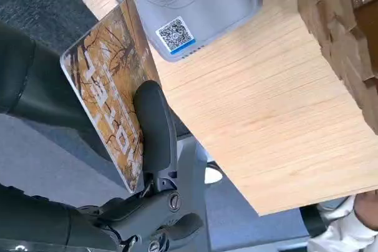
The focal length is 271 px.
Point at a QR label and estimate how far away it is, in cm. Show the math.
Position in the image: (176, 34)
Edge pixels: (167, 23), (183, 48)
Apparent size = sqrt((183 - 167)^2 + (48 - 23)^2) = 30 px
Actual size ≈ 2.3 cm
Distance from the camera = focal length * actual size / apparent size = 271 * 2.3 / 30 = 20.8 cm
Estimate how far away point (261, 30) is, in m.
0.236
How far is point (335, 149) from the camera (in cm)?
38.3
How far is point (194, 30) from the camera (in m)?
0.206
